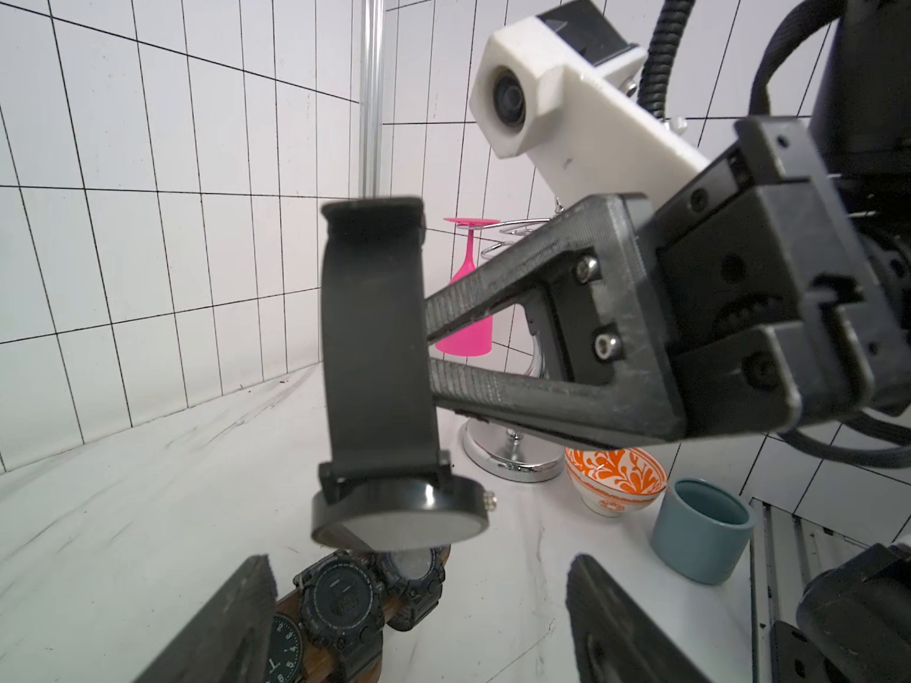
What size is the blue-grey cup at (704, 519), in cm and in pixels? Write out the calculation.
Actual size ≈ 9.4 cm
Edges: (678, 573), (720, 489)
Size in the image = √((720 − 678)² + (573 − 489)²) = 94 px
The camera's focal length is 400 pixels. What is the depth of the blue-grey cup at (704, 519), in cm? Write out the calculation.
Depth = focal length × actual size ÷ size in the image = 400 × 9.4 ÷ 94 = 40.0 cm
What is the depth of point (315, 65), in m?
0.665
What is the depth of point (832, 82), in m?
0.097
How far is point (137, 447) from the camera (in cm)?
49.2
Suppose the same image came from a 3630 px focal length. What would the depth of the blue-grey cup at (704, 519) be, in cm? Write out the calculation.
Depth = focal length × actual size ÷ size in the image = 3630 × 9.4 ÷ 94 = 363.0 cm
